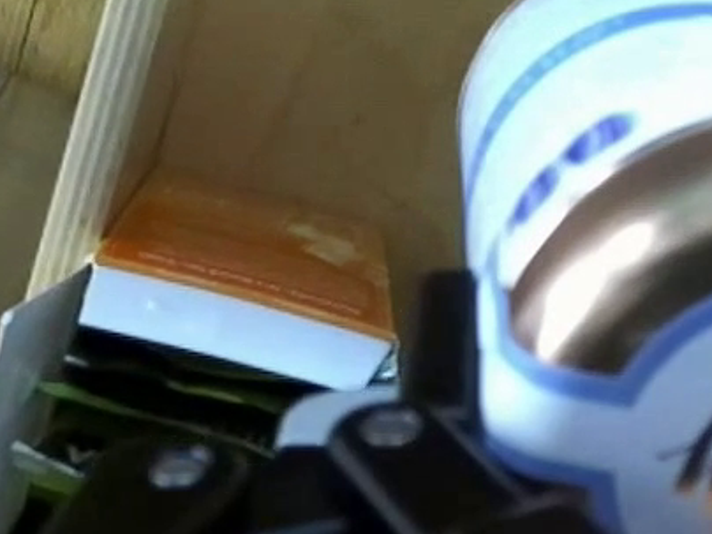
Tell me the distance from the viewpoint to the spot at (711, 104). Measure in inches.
5.3
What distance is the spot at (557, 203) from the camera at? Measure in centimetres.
13.3
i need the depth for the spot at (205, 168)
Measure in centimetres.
37.3
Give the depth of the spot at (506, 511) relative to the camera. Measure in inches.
4.1
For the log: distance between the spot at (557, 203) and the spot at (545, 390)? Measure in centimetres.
2.1
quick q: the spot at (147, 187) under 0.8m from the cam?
yes
